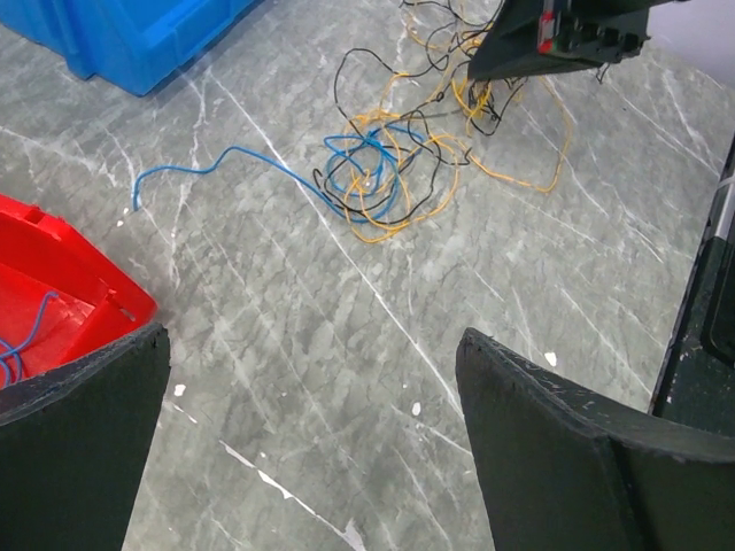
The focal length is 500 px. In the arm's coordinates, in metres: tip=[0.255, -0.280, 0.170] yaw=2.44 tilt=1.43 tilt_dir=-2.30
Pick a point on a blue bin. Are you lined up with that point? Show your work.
Blue bin: pixel (125, 40)
Where the gripper would land if lowered vertically: (277, 447)
Gap right in the picture ≈ -0.120 m
Gap up in the picture ≈ 0.235 m
Picture right, in the arm's axes = (cos(yaw), sin(yaw)) = (cos(2.44), sin(2.44)) = (-0.764, 0.645)
Picture up, in the arm's axes = (-sin(yaw), cos(yaw)) = (-0.645, -0.764)
Move = gap right · picture right + gap up · picture up = -0.120 · (-0.764, 0.645) + 0.235 · (-0.645, -0.764) = (-0.060, -0.257) m
Target = tip + move = (0.255, -0.280) + (-0.060, -0.257) = (0.195, -0.537) m
Length of the move = √((-0.060)² + (-0.257)²) = 0.264 m
Lined up (within 0.02 m)? 0.264 ≥ 0.02, so no
